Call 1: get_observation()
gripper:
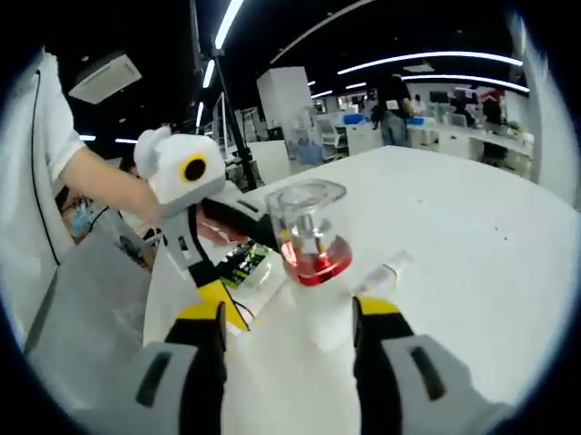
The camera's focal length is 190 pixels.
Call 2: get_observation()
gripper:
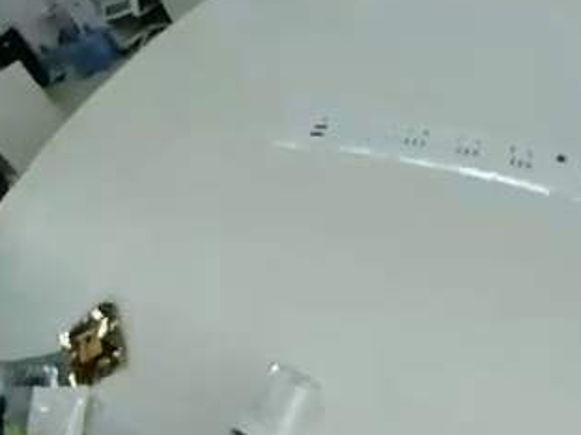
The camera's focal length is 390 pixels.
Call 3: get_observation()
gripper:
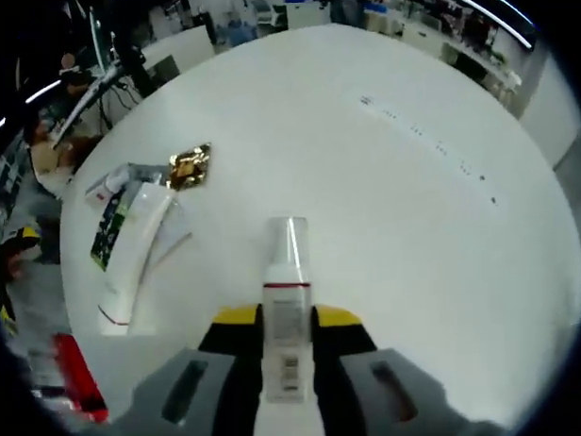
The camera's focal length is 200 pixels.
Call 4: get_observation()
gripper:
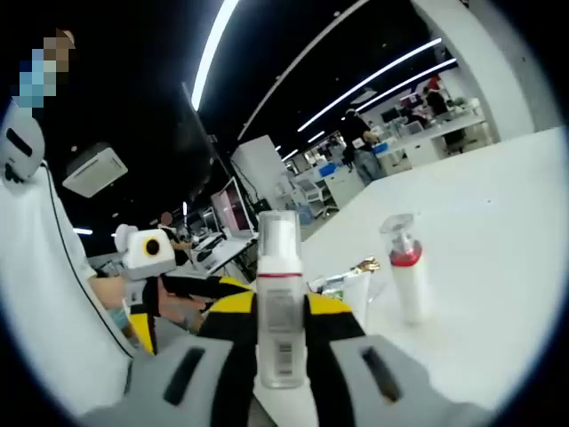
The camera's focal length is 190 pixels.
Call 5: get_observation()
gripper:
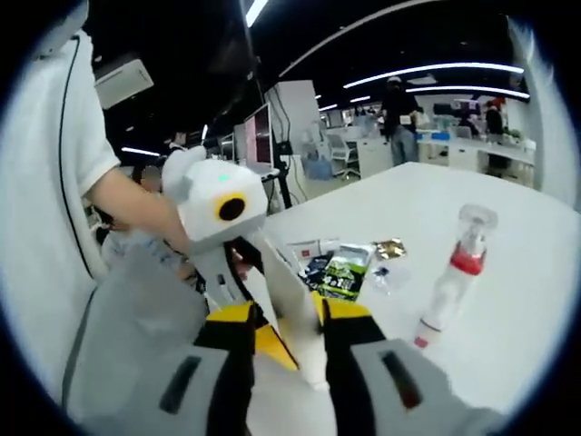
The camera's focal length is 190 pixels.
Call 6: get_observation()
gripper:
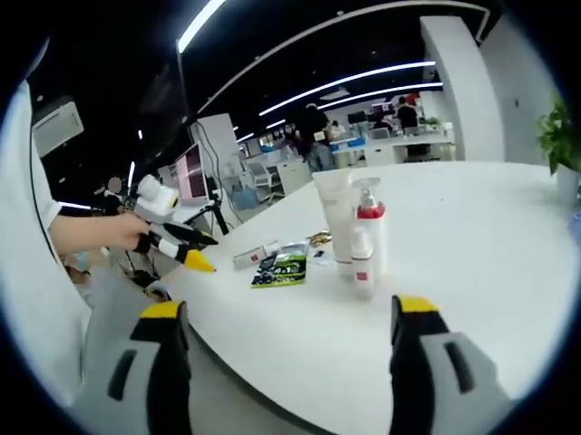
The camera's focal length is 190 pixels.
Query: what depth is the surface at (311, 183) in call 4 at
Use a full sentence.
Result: The depth of the surface at (311, 183) in call 4 is 350.0 cm.
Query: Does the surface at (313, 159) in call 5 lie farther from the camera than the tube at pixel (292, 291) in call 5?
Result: Yes.
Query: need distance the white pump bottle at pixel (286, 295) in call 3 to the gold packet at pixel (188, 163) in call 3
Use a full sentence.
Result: The vector from the white pump bottle at pixel (286, 295) in call 3 to the gold packet at pixel (188, 163) in call 3 has a length of 19.3 cm.
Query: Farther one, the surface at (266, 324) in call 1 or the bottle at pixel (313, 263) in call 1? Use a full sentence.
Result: Comparing the surface at (266, 324) in call 1 with the bottle at pixel (313, 263) in call 1, the object at greater depth is the surface at (266, 324) in call 1.
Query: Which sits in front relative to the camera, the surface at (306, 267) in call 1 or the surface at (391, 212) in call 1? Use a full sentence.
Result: Depth-wise, of the surface at (306, 267) in call 1 and the surface at (391, 212) in call 1, the nearer is the surface at (306, 267) in call 1.
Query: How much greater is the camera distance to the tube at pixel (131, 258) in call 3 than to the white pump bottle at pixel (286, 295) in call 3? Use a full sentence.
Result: Seen from the camera, the tube at pixel (131, 258) in call 3 lies further off than the white pump bottle at pixel (286, 295) in call 3 by about 3.7 cm.
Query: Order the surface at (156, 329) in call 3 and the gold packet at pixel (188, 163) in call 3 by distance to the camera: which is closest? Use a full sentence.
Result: Of the two, the surface at (156, 329) in call 3 and the gold packet at pixel (188, 163) in call 3, the one nearest the camera is the surface at (156, 329) in call 3.
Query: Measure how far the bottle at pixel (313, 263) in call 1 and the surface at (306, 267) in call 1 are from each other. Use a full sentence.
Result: The bottle at pixel (313, 263) in call 1 and the surface at (306, 267) in call 1 are 0.5 cm apart.
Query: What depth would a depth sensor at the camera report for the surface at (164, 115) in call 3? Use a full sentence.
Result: Along the camera's viewing axis, the surface at (164, 115) in call 3 is 27.7 cm out.
